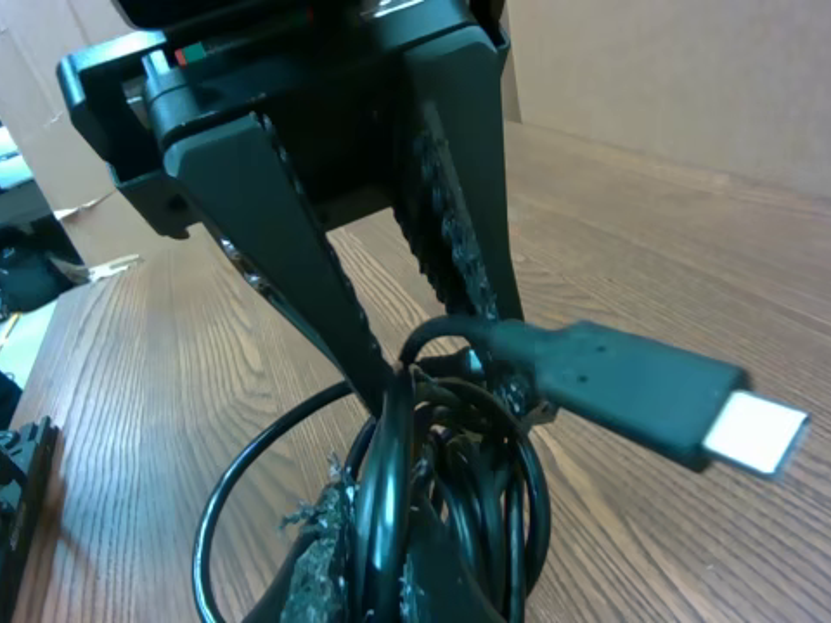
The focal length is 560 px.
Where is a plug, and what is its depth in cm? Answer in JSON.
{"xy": [663, 395], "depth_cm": 8.0}
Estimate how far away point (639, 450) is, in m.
0.346
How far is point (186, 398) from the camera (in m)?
0.529
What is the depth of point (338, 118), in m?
0.128
